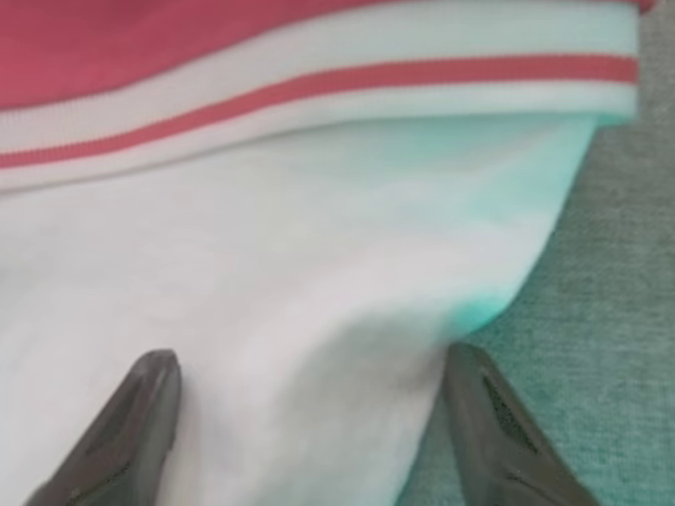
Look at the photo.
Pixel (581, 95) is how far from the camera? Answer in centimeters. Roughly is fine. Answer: 9 cm
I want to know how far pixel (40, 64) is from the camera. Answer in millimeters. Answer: 130 mm
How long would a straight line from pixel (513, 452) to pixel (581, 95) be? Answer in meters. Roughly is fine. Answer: 0.05 m
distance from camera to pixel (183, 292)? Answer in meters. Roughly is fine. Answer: 0.11 m
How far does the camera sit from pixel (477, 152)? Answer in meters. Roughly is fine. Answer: 0.10 m
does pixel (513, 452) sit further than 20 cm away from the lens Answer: no
